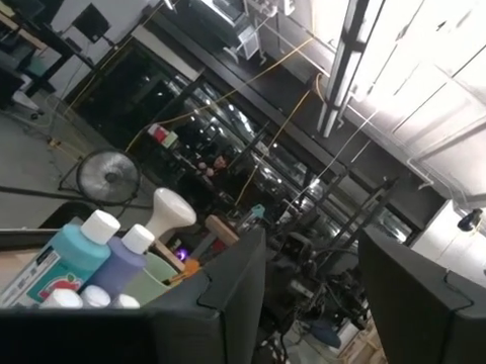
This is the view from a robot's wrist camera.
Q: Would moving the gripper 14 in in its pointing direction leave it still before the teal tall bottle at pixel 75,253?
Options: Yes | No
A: No
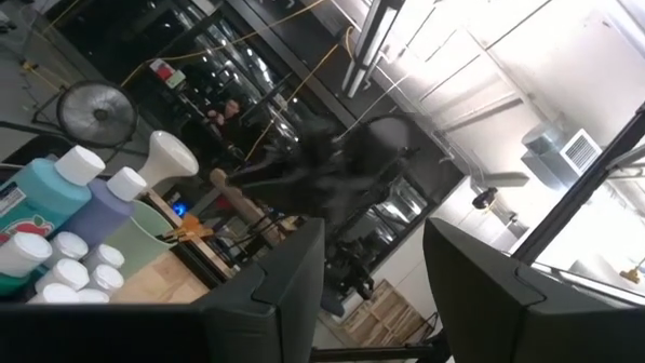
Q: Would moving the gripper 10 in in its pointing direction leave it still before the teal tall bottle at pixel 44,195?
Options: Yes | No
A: No
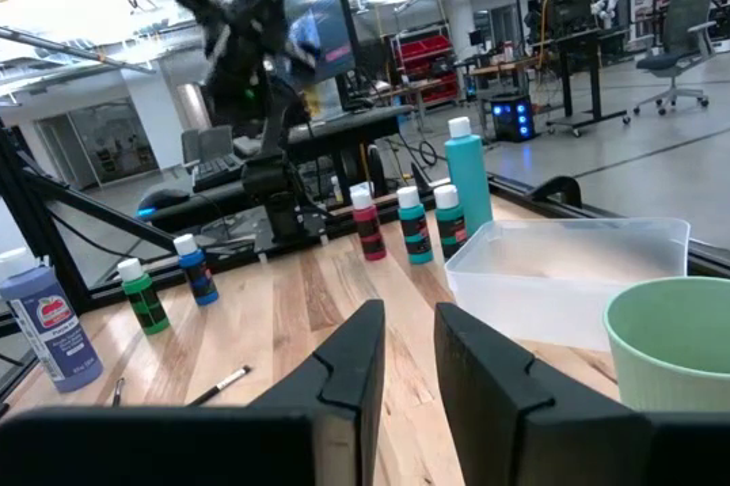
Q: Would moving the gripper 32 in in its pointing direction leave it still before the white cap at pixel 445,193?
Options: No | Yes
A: No
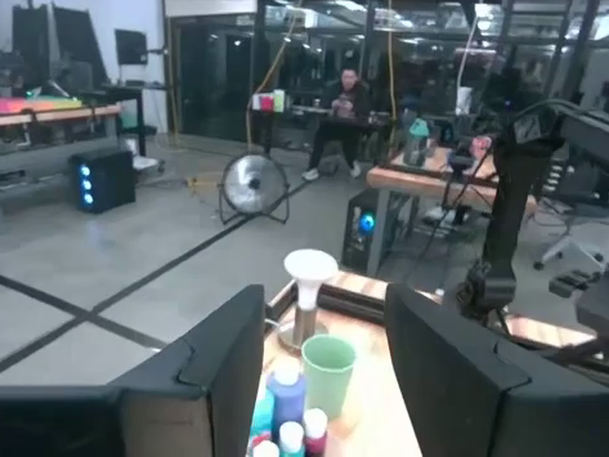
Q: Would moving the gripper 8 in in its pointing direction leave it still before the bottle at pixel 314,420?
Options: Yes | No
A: Yes
